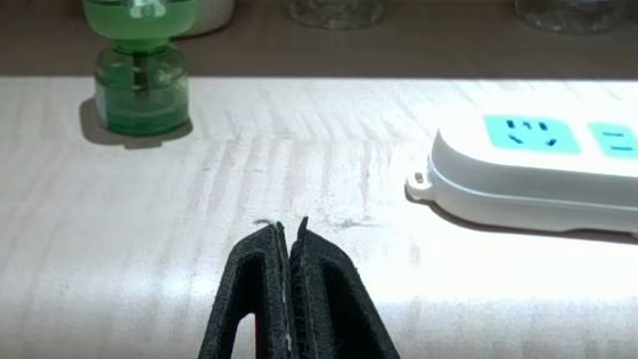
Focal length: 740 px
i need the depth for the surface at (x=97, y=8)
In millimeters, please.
Its depth is about 314 mm.

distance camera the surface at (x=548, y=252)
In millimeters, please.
The surface at (x=548, y=252) sits about 293 mm away.

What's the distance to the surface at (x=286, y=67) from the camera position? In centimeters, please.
Depth: 44.8 cm.

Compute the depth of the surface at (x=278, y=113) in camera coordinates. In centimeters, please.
Around 38.9 cm.

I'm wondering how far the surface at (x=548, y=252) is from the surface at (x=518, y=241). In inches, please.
About 0.5 in, straight-line.

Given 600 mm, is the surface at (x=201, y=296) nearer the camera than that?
Yep

